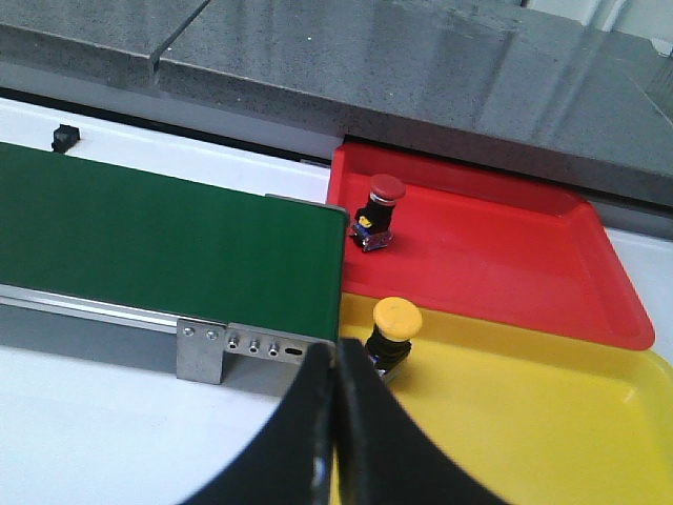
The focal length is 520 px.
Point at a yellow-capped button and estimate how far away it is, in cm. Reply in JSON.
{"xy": [398, 320], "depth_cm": 38.1}
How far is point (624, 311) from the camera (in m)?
0.515
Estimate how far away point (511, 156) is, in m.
0.606
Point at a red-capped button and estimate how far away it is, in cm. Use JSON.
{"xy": [386, 186], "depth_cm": 50.4}
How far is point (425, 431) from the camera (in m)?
0.400
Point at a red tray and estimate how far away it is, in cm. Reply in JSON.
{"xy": [489, 246], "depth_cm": 58.8}
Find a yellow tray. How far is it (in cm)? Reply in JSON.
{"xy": [554, 420], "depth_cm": 42.9}
